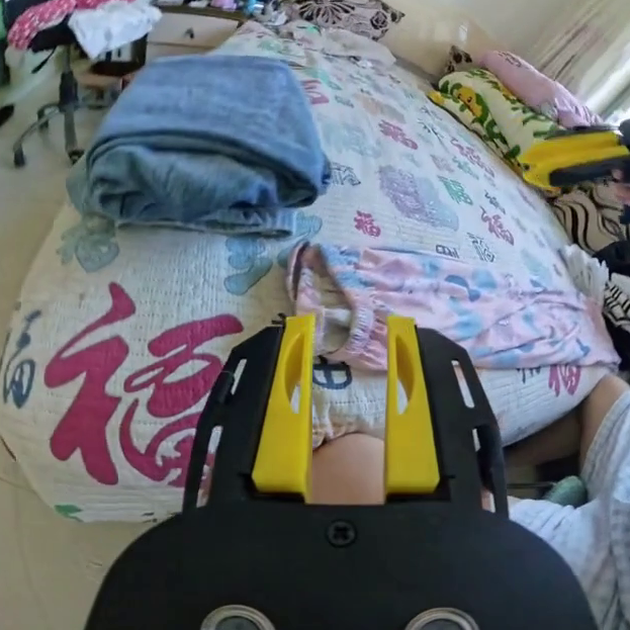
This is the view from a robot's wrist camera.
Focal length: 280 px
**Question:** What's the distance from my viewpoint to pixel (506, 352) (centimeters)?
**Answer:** About 40.0 cm from the camera.

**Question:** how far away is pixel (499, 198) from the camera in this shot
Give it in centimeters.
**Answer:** Close to 75.9 cm.

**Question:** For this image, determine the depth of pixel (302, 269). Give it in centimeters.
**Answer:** Depth: 33.1 cm.

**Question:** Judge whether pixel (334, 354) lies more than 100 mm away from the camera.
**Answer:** Yes

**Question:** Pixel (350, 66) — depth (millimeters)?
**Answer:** Looks like 1033 mm.

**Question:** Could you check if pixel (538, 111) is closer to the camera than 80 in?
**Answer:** Yes

